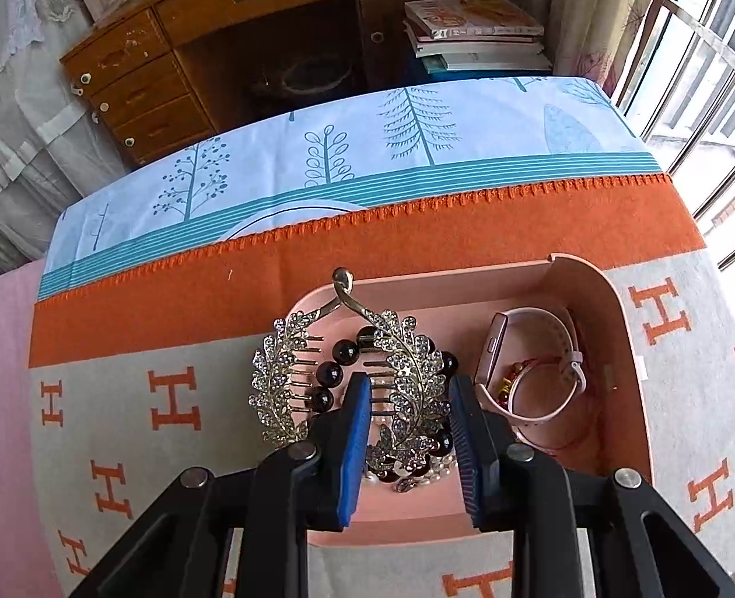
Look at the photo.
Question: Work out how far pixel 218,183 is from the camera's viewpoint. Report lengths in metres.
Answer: 0.284 metres

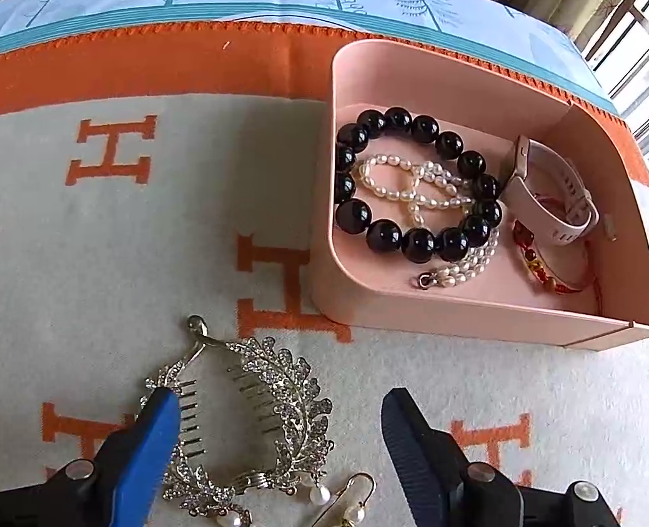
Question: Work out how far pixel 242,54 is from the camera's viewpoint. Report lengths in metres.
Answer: 0.204 metres

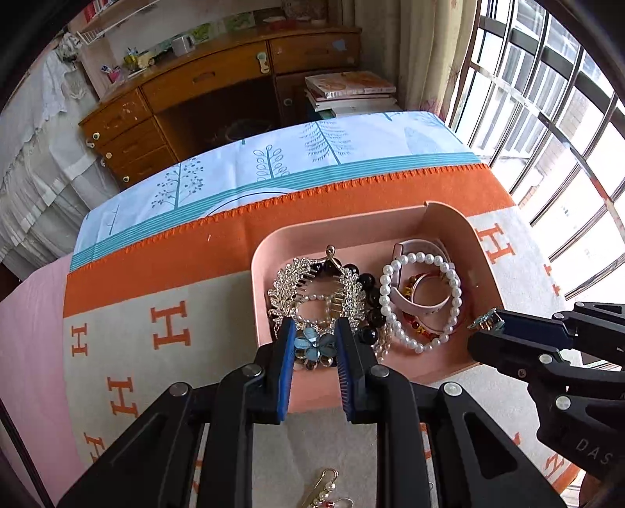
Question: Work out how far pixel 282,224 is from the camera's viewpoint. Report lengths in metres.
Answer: 0.231 metres

